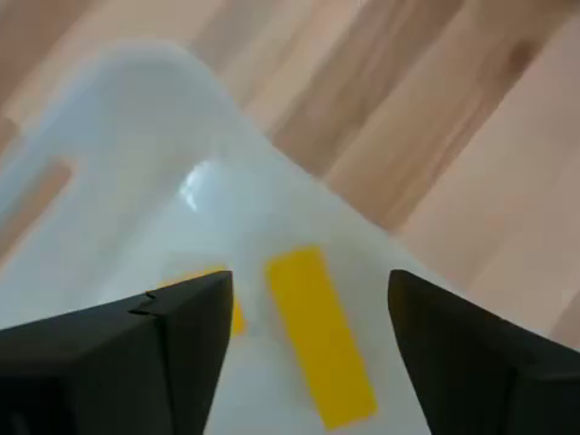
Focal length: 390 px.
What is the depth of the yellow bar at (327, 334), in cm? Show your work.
True span ≈ 2.8 cm
Edges: (292, 348), (349, 326)
Span in pixels = √((349 - 292)² + (348 - 326)²) = 61 px
Depth = focal length · true span / span in pixels = 390 · 2.8 / 61 = 17.9 cm
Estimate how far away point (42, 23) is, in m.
0.18
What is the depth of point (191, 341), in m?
0.07
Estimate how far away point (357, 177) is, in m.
0.19
